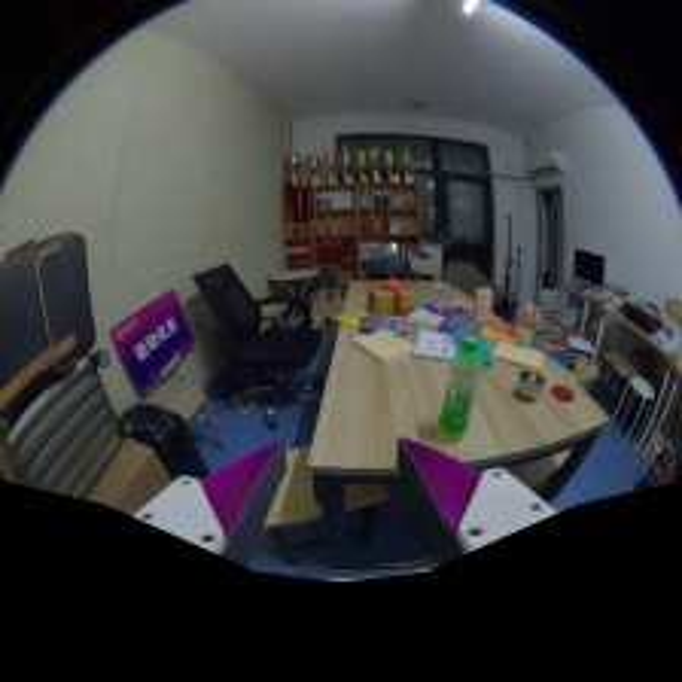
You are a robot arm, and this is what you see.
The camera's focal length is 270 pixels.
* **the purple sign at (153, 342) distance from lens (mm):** 1202
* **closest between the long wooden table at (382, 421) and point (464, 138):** long wooden table at (382, 421)
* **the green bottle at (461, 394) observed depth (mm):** 445
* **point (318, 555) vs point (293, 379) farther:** point (293, 379)
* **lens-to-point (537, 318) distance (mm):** 783
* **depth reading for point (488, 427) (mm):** 495
